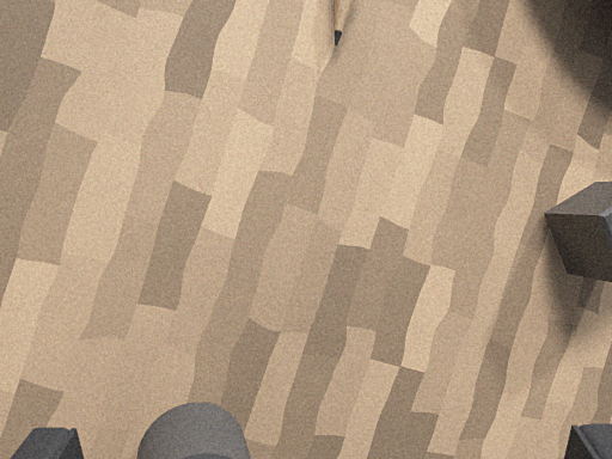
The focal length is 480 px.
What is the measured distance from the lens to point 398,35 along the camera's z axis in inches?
6.23

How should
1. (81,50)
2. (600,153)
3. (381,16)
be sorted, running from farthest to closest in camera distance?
(600,153) → (381,16) → (81,50)

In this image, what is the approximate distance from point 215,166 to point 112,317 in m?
0.053

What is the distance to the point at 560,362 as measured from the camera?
0.184 metres

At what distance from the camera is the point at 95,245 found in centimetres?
13.7

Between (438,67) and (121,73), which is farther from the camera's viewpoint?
(438,67)

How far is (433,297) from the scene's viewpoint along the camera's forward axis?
0.168 meters

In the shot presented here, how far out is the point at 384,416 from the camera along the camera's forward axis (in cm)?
16.5

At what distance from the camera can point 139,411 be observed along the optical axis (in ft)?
0.470

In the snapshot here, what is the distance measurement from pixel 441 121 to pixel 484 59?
0.090 ft

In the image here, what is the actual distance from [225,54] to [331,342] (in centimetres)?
9.6

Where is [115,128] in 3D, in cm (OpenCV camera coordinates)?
(-5.4, -2.8, 13.7)

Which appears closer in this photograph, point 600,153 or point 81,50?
point 81,50

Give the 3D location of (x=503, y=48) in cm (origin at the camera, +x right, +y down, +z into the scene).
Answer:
(6.9, -6.3, 16.9)

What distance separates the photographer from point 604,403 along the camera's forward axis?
0.629 ft

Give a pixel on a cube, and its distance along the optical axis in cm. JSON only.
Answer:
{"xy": [585, 231], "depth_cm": 16.3}

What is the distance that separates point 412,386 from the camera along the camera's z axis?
0.550ft
